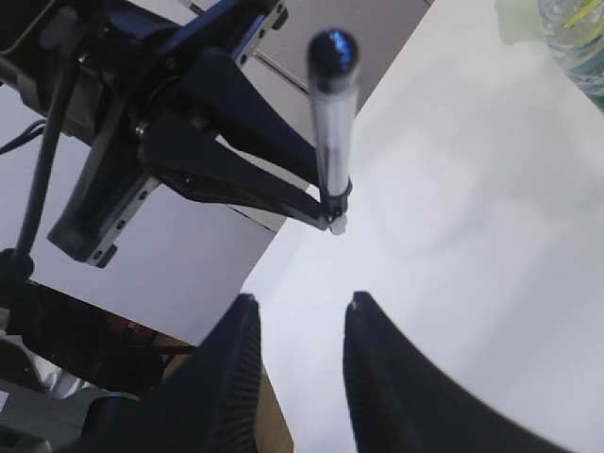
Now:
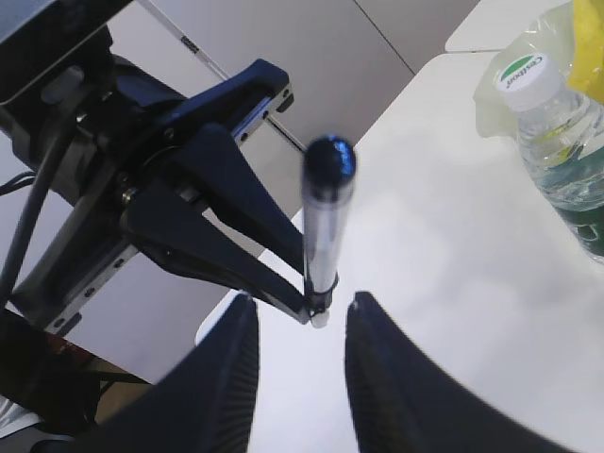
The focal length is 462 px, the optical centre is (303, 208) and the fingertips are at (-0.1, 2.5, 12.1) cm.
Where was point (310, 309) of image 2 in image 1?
[327, 214]
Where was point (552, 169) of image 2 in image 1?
[584, 52]
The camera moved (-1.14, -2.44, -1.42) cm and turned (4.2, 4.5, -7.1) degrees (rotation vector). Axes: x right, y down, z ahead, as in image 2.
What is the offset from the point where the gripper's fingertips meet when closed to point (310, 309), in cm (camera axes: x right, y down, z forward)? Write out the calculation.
Same point in image 1: (327, 214)
Lens distortion: small
Without the rotation = (327, 214) rotated by (-4.2, -4.5, 7.1) degrees = (288, 249)
Disparity in y = 249 - 309 = -60 px
Pixels from centre = 249 - 208 = 41 px
Depth = (focal length * move down - pixels from centre * move ahead) / disparity = (462 * (-2.44) - 41 * (-1.42)) / (-60) = (-1127.28 - (-58.22)) / (-60) = -1069.06 / (-60) = 17.8 cm
Right of the camera = (x - centre x) * depth / focal length = (310 - 303) * 17.8 / 462 = 0.3 cm
Down from the camera = (y - centre y) * depth / focal length = (309 - 208) * 17.8 / 462 = 3.9 cm
From the fingertips = (right, down, depth) - fingertips = (0.3, 3.9, 17.8) - (-0.1, 2.5, 12.1) = (0.4, 1.4, 5.7) cm
Between the fingers? no
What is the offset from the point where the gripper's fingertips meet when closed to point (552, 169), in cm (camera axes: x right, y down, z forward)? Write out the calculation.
Same point in image 1: (584, 52)
Lens distortion: small
Without the rotation = (584, 52) rotated by (-4.2, -4.5, 7.1) degrees = (546, 126)
Disparity in y = 126 - 169 = -43 px
Pixels from centre = 126 - 208 = -82 px
Depth = (focal length * move down - pixels from centre * move ahead) / disparity = (462 * (-2.44) - (-82) * (-1.42)) / (-43) = (-1127.28 - 116.44) / (-43) = -1243.72 / (-43) = 28.9 cm
Right of the camera: about 15.4 cm
Down from the camera: about -2.4 cm
From the fingertips = (right, down, depth) - fingertips = (15.4, -2.4, 28.9) - (-0.1, 2.5, 12.1) = (15.5, -4.9, 16.8) cm
Between the fingers? no
